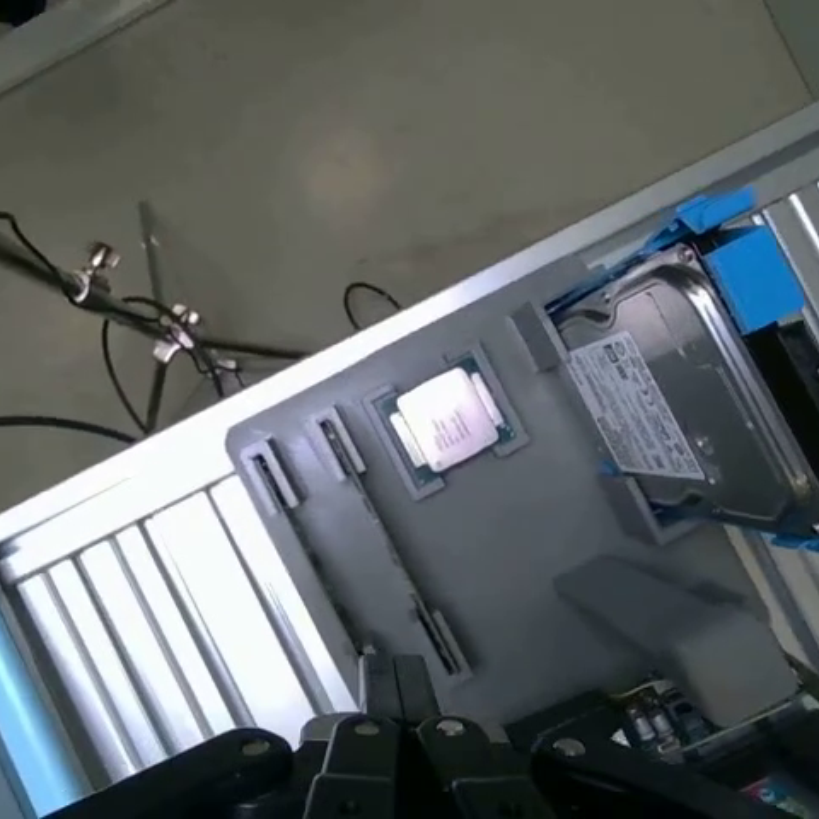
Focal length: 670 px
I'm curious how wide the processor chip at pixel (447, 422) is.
Something like 0.048 m.

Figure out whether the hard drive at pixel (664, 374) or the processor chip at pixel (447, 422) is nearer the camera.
Pretty sure it's the hard drive.

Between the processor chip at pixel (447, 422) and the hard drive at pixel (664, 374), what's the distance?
About 0.113 m.

